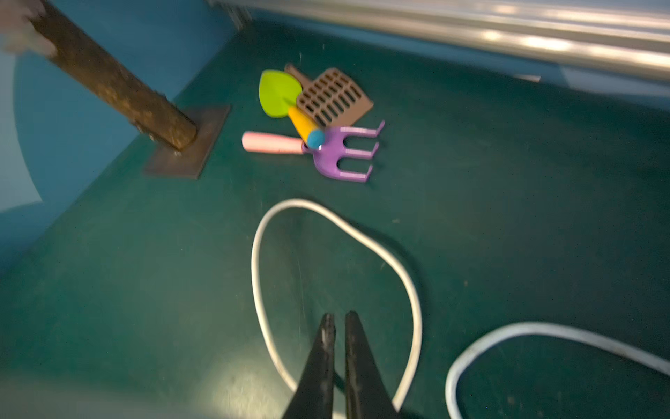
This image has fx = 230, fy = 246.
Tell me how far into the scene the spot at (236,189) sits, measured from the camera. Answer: Roughly 35.1 cm
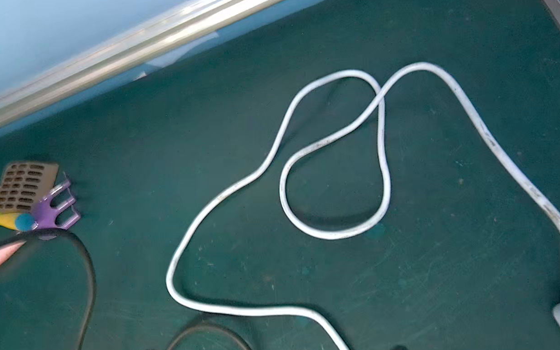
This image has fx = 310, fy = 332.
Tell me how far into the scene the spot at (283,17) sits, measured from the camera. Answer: Roughly 46.2 cm
